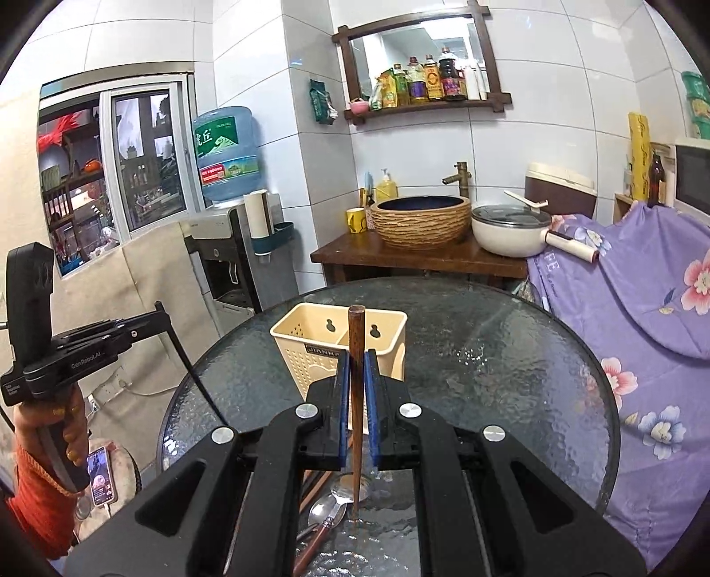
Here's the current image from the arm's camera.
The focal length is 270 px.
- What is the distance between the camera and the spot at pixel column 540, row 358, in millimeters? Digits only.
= 379
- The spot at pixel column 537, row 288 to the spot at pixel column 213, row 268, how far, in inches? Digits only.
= 49.2
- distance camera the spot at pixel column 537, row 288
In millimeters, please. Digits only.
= 665
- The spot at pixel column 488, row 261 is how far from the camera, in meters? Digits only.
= 0.768
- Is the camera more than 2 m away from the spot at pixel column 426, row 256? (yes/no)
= no
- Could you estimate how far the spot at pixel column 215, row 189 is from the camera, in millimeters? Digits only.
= 943
